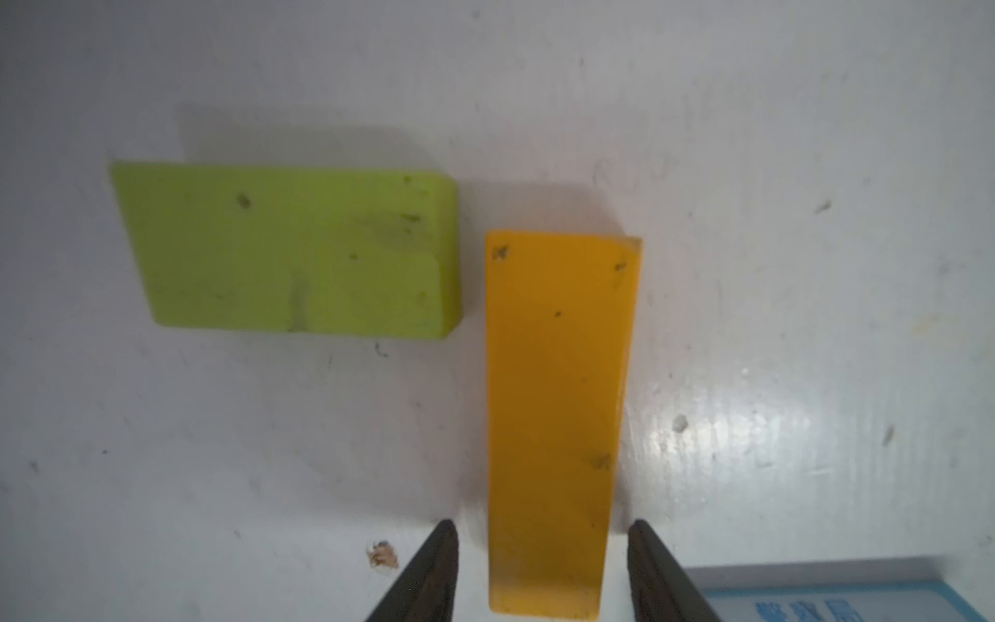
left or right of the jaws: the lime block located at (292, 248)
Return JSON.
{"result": "left"}

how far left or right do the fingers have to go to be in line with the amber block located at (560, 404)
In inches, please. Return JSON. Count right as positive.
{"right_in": 0.3}

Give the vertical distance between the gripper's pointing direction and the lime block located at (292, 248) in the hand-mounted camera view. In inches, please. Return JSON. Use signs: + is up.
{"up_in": 2.8}

